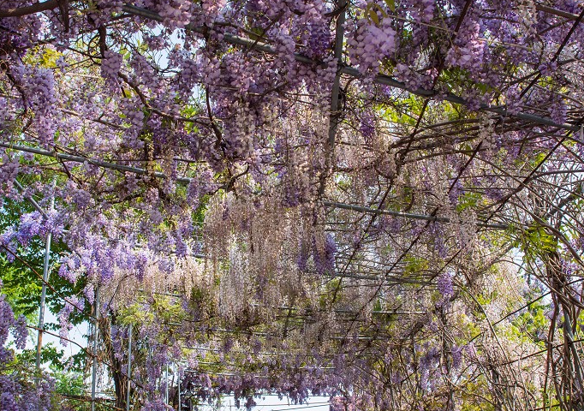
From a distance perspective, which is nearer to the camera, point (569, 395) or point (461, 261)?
point (569, 395)

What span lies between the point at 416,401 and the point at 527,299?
2.22m

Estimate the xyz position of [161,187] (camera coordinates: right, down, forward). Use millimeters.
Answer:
(-919, -129, 4036)

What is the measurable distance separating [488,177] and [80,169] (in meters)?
3.03

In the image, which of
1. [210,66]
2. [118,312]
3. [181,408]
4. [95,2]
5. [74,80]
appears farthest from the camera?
[181,408]

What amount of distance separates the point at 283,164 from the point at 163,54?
3.70 ft

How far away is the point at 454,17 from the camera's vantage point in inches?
115

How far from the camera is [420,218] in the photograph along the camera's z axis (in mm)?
4728

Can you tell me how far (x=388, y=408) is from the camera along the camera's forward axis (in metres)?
8.94

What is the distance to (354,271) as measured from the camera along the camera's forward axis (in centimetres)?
635

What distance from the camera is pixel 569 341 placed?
11.2ft

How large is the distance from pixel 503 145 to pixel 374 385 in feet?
23.5

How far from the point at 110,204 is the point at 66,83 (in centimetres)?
115

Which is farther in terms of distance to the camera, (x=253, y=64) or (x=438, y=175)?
(x=438, y=175)

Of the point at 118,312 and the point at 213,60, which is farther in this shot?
the point at 118,312

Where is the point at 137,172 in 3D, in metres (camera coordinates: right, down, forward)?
(-1.07, -0.23, 3.98)

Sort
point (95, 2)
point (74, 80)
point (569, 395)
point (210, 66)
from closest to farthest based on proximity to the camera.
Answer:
point (95, 2), point (210, 66), point (569, 395), point (74, 80)

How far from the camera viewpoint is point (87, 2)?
226cm

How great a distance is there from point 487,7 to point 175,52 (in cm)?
162

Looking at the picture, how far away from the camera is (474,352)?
220 inches

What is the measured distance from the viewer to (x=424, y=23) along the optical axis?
2579mm

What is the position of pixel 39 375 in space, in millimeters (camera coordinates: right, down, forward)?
(-1577, 1062, 3471)

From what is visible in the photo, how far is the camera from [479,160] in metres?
3.98
